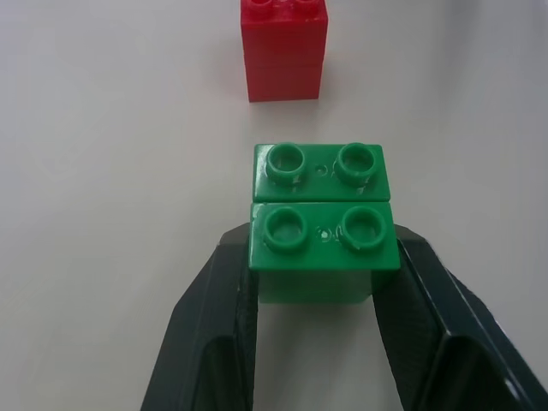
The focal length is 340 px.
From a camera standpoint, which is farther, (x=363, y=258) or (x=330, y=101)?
(x=330, y=101)

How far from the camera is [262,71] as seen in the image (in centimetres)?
13.3

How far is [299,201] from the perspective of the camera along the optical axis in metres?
0.082

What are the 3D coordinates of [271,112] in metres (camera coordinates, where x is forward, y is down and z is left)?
(0.143, -0.040, 0.001)

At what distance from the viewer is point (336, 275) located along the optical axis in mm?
76

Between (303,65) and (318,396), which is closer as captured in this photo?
(318,396)

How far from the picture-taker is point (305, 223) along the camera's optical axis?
0.240 ft

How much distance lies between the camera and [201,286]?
0.068 metres

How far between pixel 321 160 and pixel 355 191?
0.46 inches

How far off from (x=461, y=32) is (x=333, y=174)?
13.2cm

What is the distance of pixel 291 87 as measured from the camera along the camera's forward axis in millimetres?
140

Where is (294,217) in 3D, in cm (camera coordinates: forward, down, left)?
(7.6, 0.2, -0.5)

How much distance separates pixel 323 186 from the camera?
82 millimetres

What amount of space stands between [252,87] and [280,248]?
90mm

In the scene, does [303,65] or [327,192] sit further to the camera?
[303,65]

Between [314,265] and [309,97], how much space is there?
9.3 centimetres

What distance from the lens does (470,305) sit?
6.2 centimetres

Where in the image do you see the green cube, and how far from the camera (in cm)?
(321, 223), 7.7 cm
